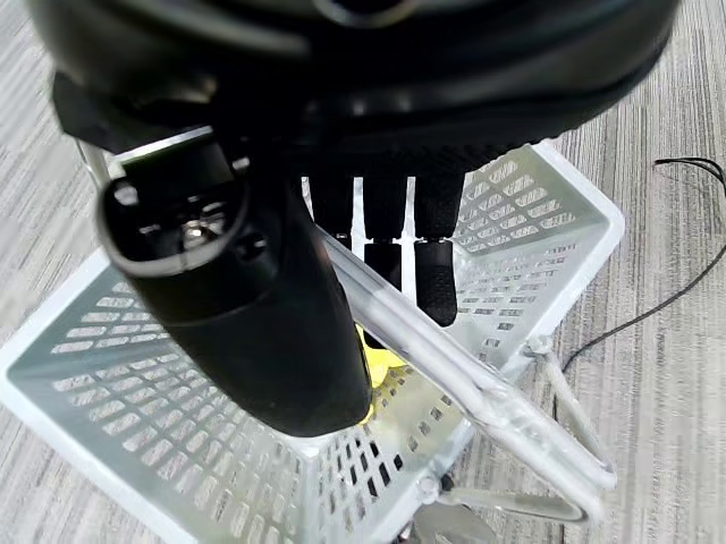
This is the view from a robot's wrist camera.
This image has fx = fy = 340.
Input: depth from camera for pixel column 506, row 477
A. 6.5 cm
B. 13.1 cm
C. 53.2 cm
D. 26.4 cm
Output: C
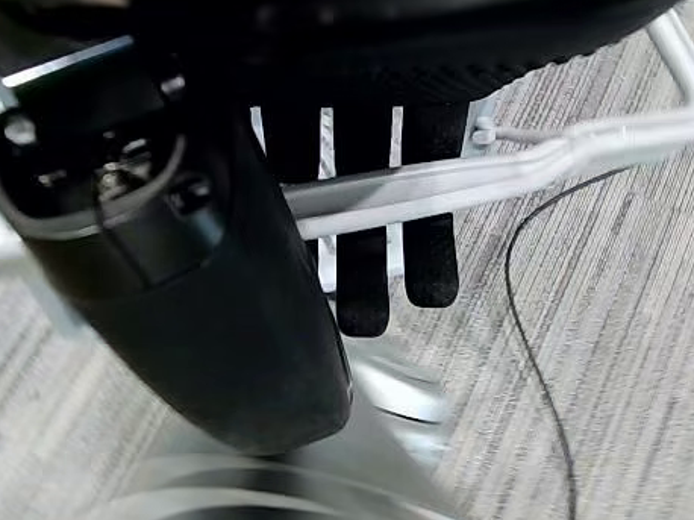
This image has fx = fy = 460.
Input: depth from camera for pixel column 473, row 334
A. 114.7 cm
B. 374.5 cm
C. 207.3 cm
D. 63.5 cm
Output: D
